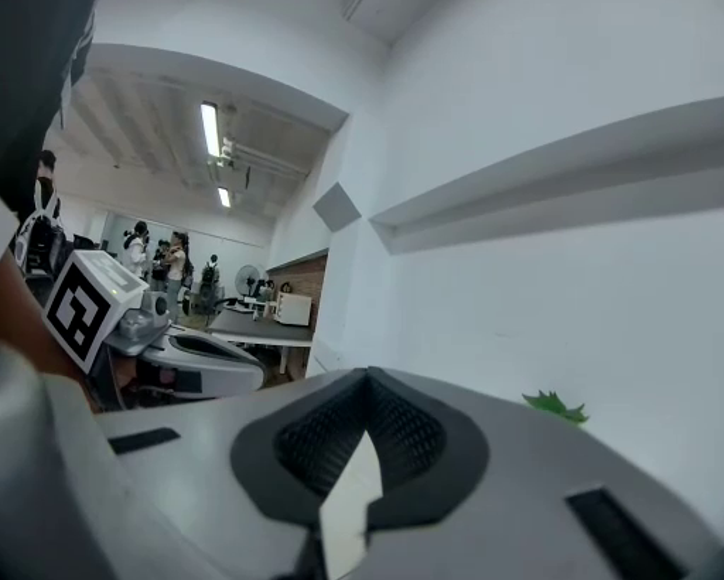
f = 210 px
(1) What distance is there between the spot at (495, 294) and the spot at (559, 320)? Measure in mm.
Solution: Roughly 193 millimeters.
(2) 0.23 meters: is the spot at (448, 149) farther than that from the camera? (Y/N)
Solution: Y.
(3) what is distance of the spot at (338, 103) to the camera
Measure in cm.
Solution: Roughly 95.0 centimeters.
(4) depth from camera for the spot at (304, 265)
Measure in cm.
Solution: Roughly 250.9 centimeters.
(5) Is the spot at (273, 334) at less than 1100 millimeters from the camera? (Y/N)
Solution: N.
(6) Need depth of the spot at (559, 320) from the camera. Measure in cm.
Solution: Roughly 41.1 centimeters.
